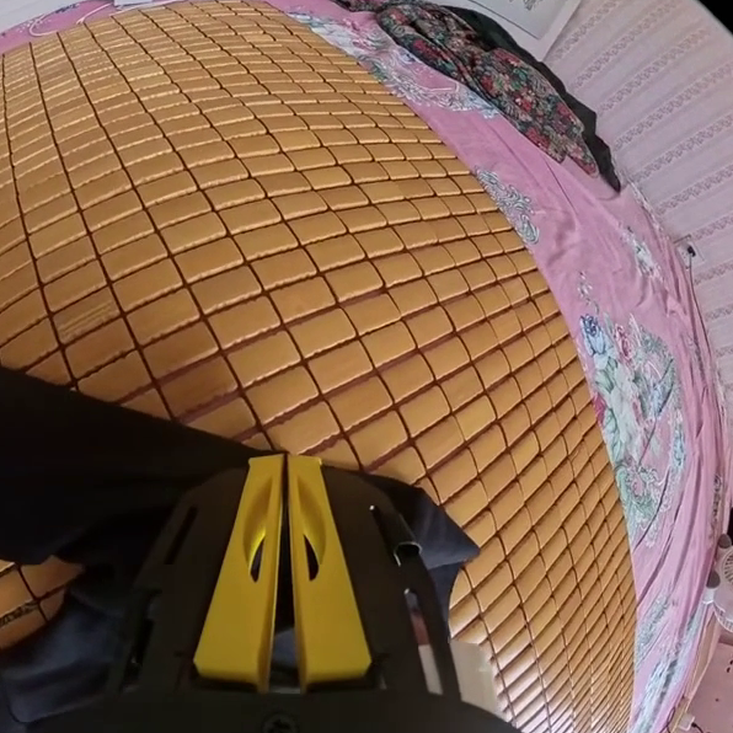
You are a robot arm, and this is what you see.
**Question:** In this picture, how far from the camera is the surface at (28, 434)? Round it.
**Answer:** The depth is 0.12 m.

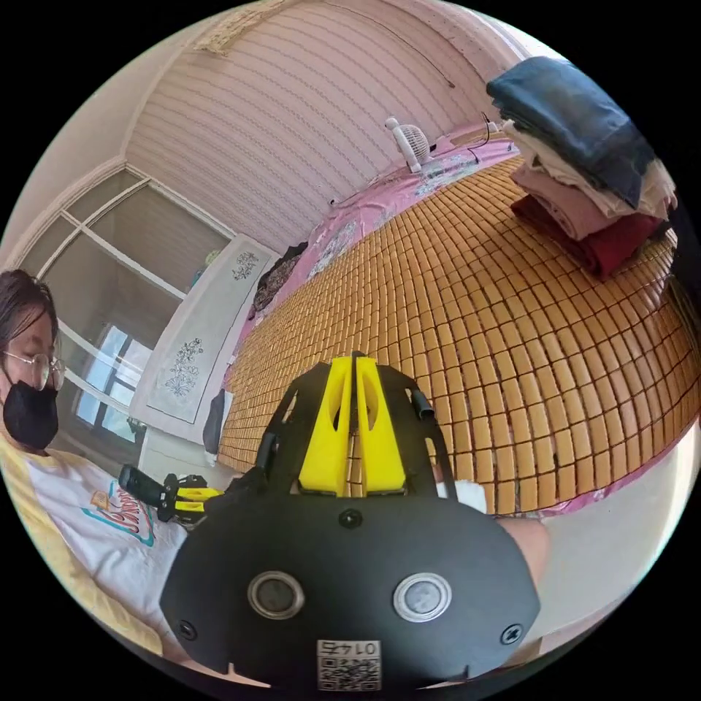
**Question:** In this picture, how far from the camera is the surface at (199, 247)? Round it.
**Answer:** The depth is 1.65 m.

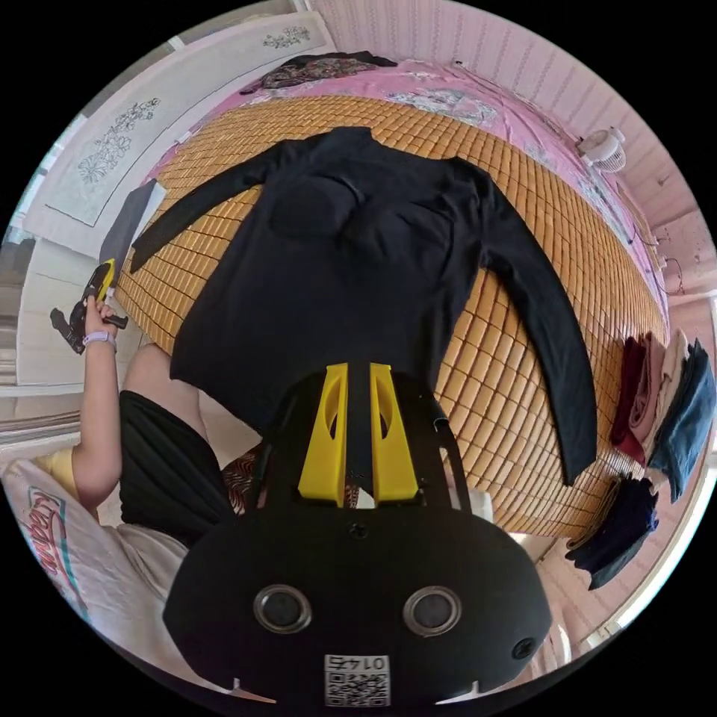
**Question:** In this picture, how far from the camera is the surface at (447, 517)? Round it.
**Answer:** The depth is 0.05 m.

